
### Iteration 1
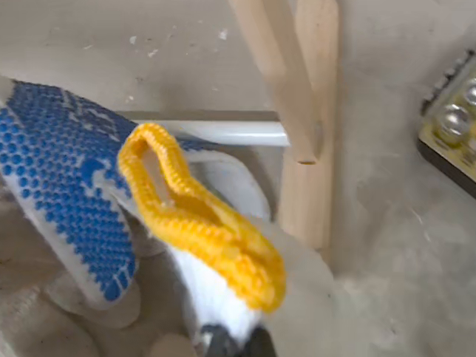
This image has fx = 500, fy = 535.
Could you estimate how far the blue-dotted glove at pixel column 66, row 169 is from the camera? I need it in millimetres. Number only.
210
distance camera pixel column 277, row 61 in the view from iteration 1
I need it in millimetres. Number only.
198

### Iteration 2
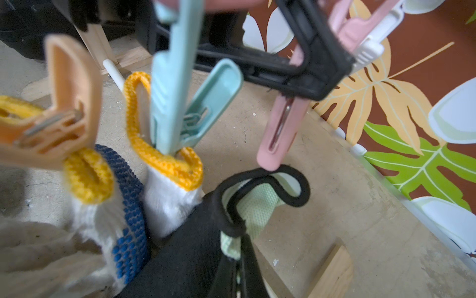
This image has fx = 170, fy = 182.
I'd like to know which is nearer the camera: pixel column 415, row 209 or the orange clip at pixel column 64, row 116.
orange clip at pixel column 64, row 116
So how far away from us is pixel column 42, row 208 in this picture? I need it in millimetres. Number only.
185
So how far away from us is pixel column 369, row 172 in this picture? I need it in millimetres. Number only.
298
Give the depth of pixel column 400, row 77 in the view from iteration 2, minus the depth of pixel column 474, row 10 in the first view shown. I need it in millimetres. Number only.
-81
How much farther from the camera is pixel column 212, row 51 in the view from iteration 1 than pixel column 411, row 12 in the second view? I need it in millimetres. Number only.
149
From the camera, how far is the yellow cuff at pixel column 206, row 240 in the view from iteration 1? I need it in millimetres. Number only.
105
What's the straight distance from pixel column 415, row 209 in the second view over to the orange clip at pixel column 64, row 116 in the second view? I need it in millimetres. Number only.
480
